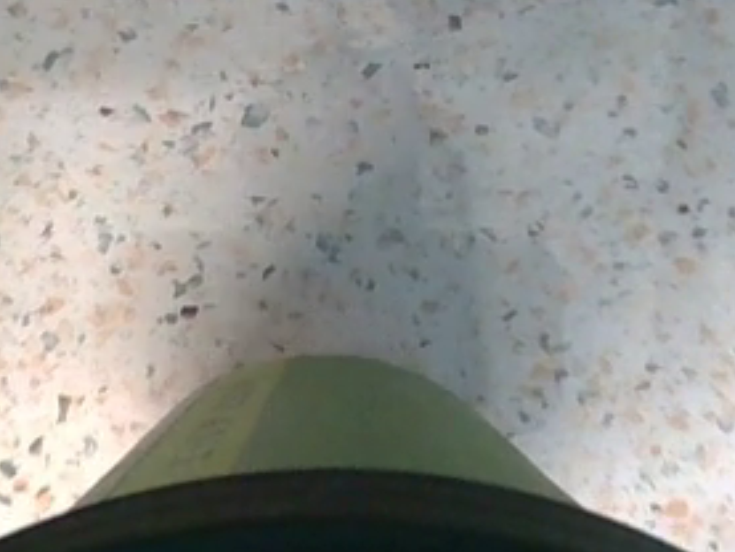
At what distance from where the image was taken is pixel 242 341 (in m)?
0.18

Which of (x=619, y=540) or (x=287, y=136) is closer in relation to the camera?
(x=619, y=540)

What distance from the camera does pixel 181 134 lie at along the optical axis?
0.563 ft

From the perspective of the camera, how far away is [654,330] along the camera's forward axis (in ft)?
0.59

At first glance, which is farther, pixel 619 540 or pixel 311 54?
pixel 311 54

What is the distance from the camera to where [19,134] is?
0.560 ft

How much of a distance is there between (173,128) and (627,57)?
0.242 feet

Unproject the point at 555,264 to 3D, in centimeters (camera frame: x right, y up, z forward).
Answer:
(3.1, 0.2, 17.7)

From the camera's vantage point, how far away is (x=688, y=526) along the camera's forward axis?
0.18m

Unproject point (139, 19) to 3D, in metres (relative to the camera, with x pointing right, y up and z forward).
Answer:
(-0.036, 0.040, 0.169)

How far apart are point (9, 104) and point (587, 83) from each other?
0.307 feet

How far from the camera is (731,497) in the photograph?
0.603 ft

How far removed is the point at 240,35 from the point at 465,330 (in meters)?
0.06

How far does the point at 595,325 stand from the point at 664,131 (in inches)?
1.31

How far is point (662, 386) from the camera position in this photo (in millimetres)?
181

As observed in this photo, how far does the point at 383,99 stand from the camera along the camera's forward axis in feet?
0.56

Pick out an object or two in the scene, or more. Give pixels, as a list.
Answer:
- takeout coffee (319, 431)

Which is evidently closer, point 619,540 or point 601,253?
point 619,540
